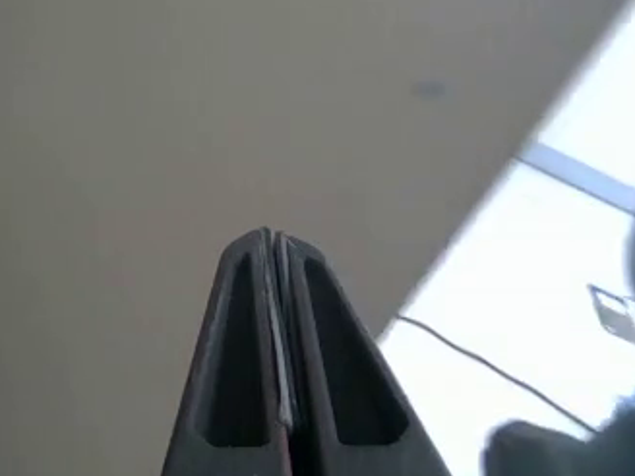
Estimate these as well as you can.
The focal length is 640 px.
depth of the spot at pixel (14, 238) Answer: Around 418 mm.
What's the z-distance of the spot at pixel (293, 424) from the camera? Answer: 84 mm or so.
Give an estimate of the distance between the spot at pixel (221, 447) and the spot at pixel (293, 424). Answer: Roughly 11 mm in a straight line.
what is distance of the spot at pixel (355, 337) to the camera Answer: Depth: 95 mm.
